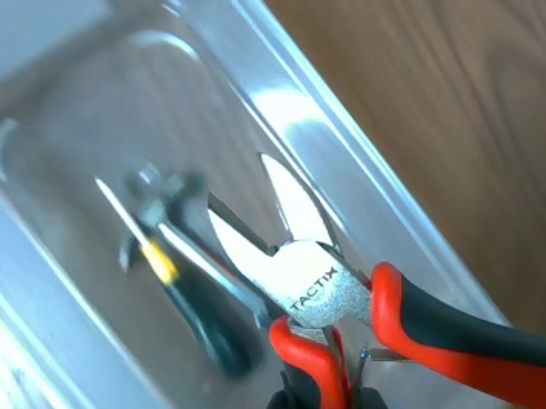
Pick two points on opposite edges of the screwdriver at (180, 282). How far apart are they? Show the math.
Actual size ≈ 15.2 cm
Opposite edges: (97, 185), (251, 366)
Size in pixels = √((251 - 97)² + (366 - 185)²) = 238 px
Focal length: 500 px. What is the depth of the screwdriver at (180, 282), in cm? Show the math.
Distance from the camera = focal length × actual size / size in pixels = 500 × 15.2 / 238 = 31.9 cm
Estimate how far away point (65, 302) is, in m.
0.309
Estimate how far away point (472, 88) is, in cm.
37.2
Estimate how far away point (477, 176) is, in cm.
36.7
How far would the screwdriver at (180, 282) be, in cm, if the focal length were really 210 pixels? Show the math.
Distance from the camera = focal length × actual size / size in pixels = 210 × 15.2 / 238 = 13.4 cm
